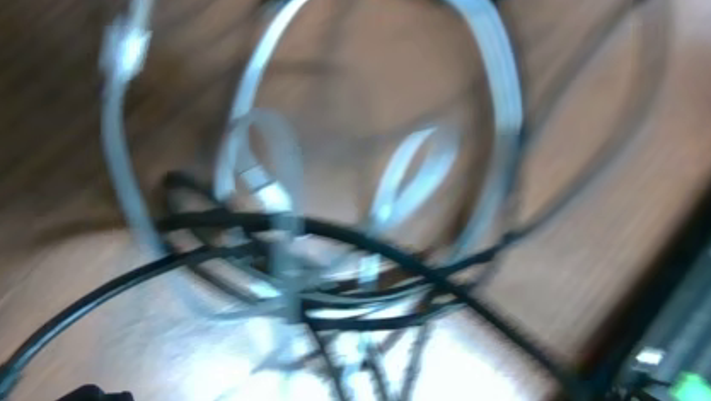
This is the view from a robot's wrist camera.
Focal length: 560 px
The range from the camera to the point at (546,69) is 24.3 cm.
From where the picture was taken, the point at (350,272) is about 21.4 cm away.
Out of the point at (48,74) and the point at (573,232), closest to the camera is the point at (48,74).
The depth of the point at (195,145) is 19.4 cm.
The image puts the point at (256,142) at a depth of 20.1 cm.
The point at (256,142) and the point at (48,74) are 6.9 cm apart.
